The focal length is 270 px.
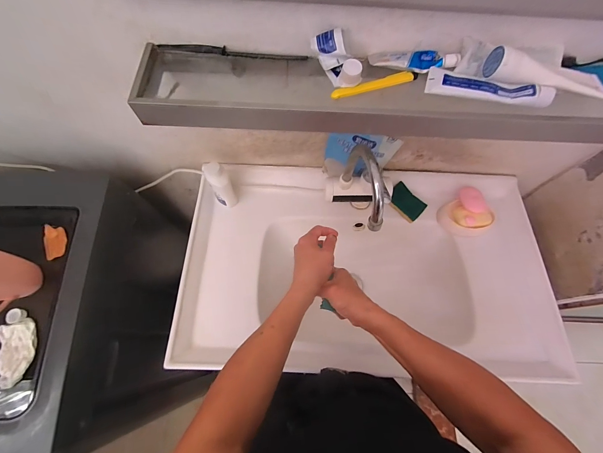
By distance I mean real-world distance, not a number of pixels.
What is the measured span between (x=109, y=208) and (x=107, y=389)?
36.9cm

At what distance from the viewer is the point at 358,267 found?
0.784m

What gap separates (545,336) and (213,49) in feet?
2.731

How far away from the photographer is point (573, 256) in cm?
63.3

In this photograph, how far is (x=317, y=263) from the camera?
1.403ft

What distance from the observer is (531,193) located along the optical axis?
2.421 ft

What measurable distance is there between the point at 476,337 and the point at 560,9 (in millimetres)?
584

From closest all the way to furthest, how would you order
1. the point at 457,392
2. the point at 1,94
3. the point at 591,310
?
the point at 457,392
the point at 1,94
the point at 591,310

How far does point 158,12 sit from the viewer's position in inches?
14.90

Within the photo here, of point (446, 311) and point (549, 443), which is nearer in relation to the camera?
point (549, 443)

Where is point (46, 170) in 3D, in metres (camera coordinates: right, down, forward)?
(-0.674, -0.148, 0.722)

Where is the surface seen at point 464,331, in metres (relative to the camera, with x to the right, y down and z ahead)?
(0.368, 0.238, 0.620)

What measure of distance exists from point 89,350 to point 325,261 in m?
0.484

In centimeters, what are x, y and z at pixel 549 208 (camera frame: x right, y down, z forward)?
(62.9, -4.6, 69.4)

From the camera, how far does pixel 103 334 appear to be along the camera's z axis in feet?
1.832

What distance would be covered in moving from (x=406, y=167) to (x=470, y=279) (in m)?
0.302

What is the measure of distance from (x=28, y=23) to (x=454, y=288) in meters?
0.947

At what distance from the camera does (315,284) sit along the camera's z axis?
42.4 cm

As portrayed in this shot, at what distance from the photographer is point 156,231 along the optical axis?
0.762 m

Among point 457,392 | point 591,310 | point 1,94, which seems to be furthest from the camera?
point 591,310

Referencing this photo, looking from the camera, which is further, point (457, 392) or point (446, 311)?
point (446, 311)

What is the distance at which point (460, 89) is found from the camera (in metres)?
0.385

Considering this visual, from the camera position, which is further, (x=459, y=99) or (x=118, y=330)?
(x=118, y=330)
